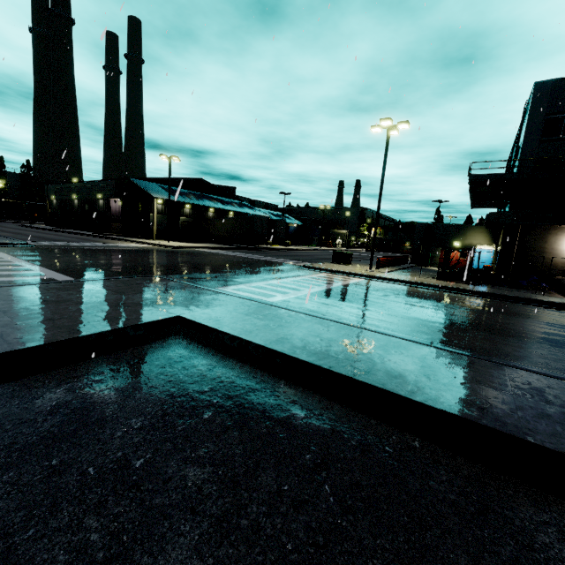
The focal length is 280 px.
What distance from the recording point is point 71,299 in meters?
7.09

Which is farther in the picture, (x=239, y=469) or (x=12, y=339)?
(x=12, y=339)

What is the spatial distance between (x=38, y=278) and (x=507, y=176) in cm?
2791

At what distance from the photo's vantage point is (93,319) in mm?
5844

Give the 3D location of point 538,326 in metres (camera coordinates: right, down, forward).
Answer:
(8.69, 1.49, 9.61)

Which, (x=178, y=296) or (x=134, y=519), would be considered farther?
(x=178, y=296)

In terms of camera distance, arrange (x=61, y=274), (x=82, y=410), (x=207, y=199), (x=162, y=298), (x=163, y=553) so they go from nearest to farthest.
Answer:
(x=163, y=553)
(x=82, y=410)
(x=162, y=298)
(x=61, y=274)
(x=207, y=199)

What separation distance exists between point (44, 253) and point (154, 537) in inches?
801

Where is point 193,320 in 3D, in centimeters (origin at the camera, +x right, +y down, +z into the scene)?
(-198, 86, 630)

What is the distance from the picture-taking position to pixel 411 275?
847 inches

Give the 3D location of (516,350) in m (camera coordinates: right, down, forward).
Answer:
(5.75, 1.68, 6.93)

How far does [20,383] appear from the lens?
4207 mm

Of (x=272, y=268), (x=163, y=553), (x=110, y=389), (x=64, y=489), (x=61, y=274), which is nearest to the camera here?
(x=163, y=553)

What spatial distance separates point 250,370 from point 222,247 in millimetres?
31474

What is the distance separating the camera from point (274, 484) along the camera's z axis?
2.88 meters

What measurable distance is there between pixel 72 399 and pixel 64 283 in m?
6.31

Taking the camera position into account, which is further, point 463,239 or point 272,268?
point 463,239

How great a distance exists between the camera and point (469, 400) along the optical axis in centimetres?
392

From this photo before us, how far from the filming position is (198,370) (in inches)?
199

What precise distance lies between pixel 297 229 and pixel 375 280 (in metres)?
63.9

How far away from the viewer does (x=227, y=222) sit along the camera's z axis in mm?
39688

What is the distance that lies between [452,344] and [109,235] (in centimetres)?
4321

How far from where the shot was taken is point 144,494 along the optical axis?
2.64 meters
